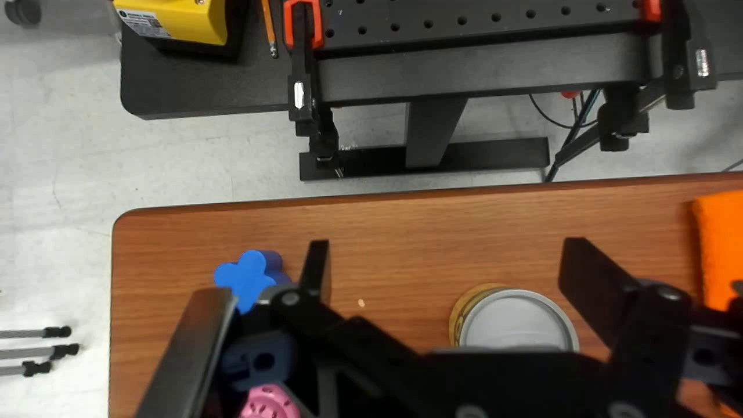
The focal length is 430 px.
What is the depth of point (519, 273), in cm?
31.0
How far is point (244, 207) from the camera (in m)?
0.328
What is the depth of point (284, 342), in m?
0.112
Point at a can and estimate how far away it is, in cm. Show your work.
Position in the image: (513, 319)
Opposite edges: (450, 315), (569, 319)
Size in the image = √((569 − 450)² + (319 − 315)²) = 119 px
Physical size ≈ 8.0 cm
Depth = focal length × physical size / size in the image = 430 × 8.0 / 119 = 28.9 cm
